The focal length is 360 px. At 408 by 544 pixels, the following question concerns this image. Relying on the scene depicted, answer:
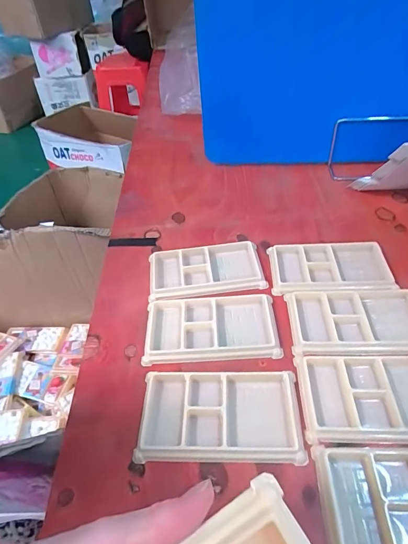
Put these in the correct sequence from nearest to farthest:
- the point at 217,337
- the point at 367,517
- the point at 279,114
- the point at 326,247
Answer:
the point at 367,517 → the point at 217,337 → the point at 326,247 → the point at 279,114

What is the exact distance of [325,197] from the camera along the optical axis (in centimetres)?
54.7

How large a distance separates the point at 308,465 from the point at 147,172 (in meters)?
0.510

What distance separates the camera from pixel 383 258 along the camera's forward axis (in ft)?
1.463

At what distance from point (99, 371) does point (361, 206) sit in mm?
424

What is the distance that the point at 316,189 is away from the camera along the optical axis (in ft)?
1.852

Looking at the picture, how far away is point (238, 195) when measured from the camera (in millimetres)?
578

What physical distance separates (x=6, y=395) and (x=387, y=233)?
726 millimetres

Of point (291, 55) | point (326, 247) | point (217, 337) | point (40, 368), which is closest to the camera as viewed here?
point (217, 337)

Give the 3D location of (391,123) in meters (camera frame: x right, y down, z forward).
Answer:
(0.290, -0.230, 0.555)

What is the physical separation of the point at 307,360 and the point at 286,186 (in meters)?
0.322

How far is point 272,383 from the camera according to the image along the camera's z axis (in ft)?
1.091

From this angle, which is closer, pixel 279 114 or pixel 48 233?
pixel 279 114

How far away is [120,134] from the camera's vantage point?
1989 mm

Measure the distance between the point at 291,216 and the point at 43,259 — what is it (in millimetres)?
485

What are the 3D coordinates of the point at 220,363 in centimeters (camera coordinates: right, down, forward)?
(1.6, 9.0, 35.2)

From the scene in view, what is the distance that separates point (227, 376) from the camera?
1.088 feet

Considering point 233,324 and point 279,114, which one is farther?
point 279,114

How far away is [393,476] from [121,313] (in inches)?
11.46

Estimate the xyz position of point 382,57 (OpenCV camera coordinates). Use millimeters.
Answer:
(250, -301, 502)

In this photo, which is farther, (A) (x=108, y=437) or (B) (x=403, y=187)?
(B) (x=403, y=187)

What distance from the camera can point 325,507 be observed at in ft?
0.849

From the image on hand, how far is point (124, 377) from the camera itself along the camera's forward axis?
0.348 metres
